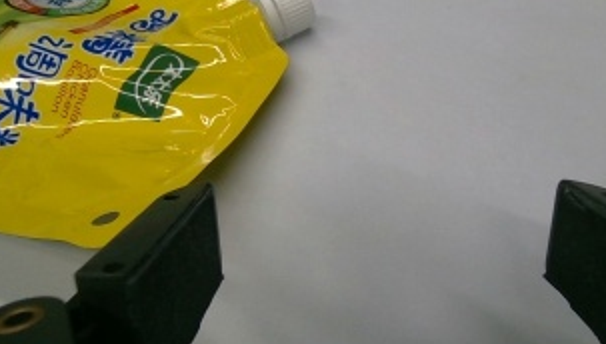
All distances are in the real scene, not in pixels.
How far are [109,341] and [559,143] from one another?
0.489 ft

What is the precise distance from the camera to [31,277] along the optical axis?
14.9 centimetres

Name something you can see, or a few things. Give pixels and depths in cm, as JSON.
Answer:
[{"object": "pouch", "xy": [73, 93], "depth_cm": 17.3}]

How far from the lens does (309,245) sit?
5.53 inches

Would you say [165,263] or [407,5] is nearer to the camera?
[165,263]

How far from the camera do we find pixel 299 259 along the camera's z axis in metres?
0.138

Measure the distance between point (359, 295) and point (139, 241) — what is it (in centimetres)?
7.2

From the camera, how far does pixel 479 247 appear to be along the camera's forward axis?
130 mm

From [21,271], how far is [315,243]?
0.318 feet

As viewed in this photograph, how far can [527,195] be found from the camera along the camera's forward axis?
0.137 m

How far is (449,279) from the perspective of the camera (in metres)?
0.126

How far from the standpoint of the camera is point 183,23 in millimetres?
187

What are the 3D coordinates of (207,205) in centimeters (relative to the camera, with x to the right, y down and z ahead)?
(-2.0, 0.7, 9.4)

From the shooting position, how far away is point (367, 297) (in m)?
0.127

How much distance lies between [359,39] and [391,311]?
12.6cm

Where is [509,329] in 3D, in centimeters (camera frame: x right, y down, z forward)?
(5.7, 4.3, 11.5)

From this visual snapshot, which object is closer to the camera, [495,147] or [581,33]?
[495,147]

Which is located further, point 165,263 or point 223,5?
point 223,5
